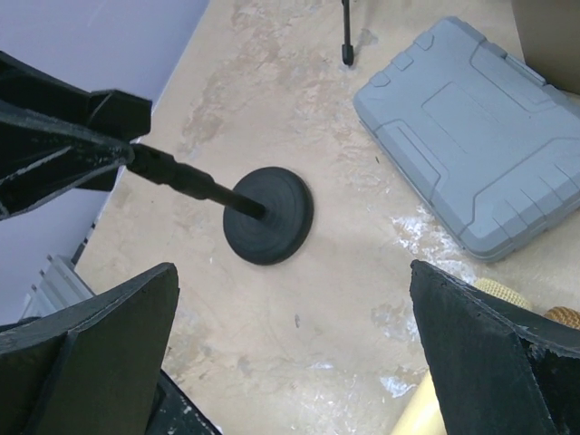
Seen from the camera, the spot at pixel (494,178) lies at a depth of 28 centimetres.
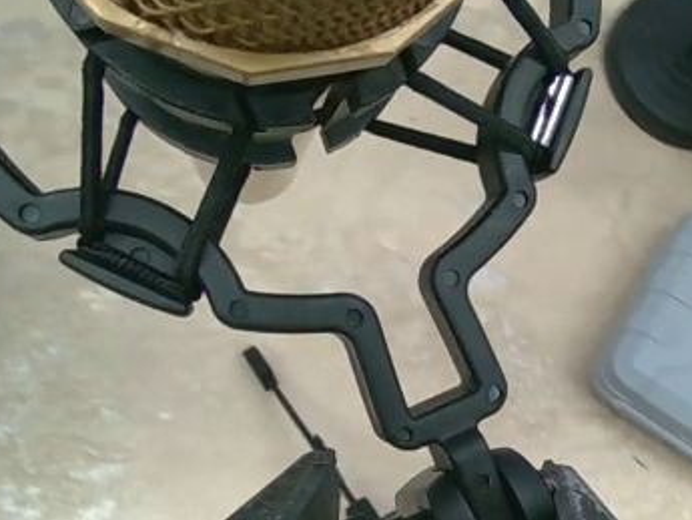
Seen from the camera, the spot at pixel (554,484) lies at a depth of 12 centimetres.
